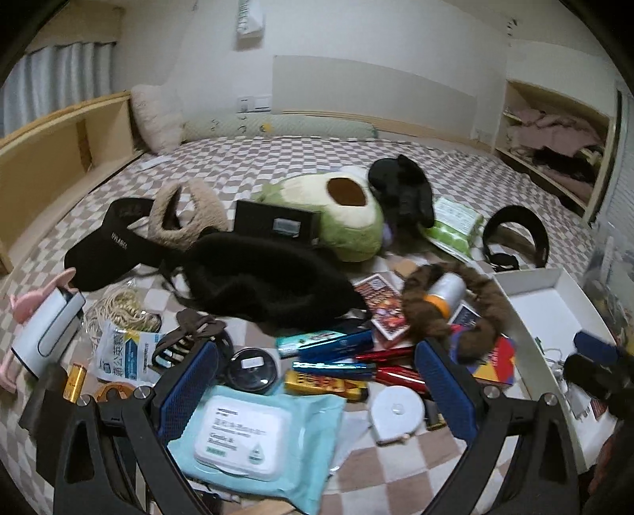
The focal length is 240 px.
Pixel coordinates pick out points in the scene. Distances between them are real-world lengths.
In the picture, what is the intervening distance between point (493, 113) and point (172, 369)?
1.817 metres

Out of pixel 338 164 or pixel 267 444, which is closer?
pixel 267 444

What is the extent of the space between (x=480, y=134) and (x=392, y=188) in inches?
54.85

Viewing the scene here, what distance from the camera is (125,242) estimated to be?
0.268m

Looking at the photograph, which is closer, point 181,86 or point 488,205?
point 488,205

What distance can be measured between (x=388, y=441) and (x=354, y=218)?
0.254 meters

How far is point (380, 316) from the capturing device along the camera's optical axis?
0.262 meters

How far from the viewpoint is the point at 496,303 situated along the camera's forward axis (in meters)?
0.232

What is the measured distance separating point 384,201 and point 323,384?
26.8 cm

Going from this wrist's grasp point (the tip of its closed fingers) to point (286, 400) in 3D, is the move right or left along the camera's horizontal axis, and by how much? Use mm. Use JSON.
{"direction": "left", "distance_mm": 22}

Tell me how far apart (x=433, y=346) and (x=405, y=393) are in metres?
0.131

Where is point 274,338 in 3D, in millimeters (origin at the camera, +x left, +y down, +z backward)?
(44, 72, -255)

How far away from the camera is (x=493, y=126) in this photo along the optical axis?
1.039 meters

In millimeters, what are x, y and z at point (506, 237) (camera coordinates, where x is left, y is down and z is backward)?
(-470, -84, -457)

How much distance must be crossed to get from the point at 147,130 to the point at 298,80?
0.702m

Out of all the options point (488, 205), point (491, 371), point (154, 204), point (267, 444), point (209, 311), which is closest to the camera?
point (267, 444)

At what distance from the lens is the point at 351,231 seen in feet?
0.978

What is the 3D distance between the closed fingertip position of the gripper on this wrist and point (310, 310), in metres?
0.117

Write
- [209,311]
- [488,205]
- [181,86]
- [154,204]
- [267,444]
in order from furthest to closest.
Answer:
1. [181,86]
2. [488,205]
3. [154,204]
4. [209,311]
5. [267,444]

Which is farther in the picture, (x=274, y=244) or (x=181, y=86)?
(x=181, y=86)

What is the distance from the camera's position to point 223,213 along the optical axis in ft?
1.182

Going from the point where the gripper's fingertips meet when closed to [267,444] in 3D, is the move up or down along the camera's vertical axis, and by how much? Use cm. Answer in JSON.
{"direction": "down", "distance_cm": 9.0}

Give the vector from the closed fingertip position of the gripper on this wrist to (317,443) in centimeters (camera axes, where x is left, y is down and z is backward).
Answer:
(-0.2, 9.7, -2.3)

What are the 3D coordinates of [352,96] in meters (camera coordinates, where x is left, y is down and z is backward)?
(-0.184, -0.857, -0.954)

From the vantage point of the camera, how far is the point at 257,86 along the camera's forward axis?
34.44 inches

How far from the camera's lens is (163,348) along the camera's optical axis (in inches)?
6.49

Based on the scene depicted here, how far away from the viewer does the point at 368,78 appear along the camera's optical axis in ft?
2.909
